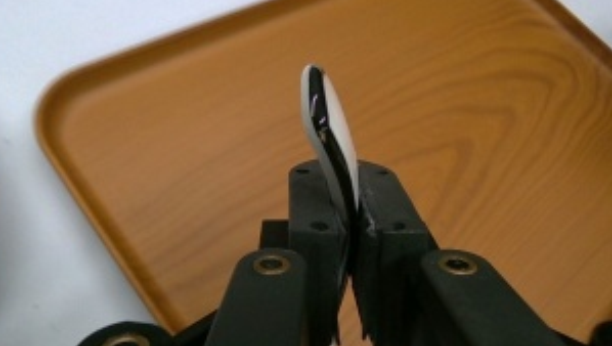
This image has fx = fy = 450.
distance from camera to the spoon at 328,136 = 4 inches.
the surface at 400,177 distance from viewpoint = 10 inches.
the tray at 510,107 distance from lens = 12 inches.
the surface at 121,218 range from camera = 8 inches.
farther-by the surface at 604,117 vs the surface at 56,173 = 5 inches.
Euclidean the tray at 510,107–the spoon at 328,136 = 10 inches.
